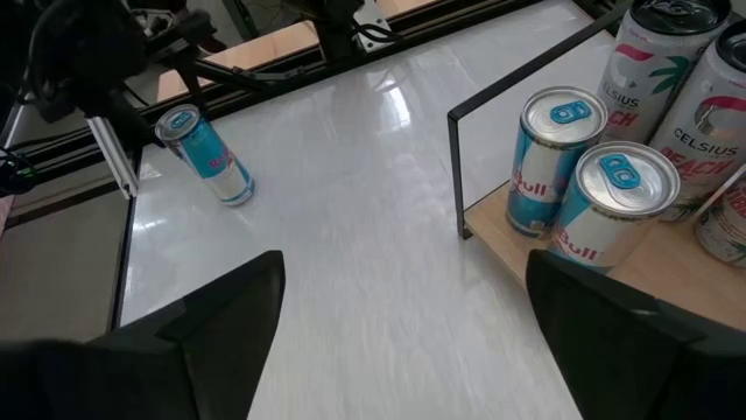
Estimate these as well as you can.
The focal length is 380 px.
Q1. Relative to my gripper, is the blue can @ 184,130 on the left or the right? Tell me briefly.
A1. left

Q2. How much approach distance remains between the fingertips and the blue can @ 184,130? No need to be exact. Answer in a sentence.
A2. I'd say 31 centimetres.

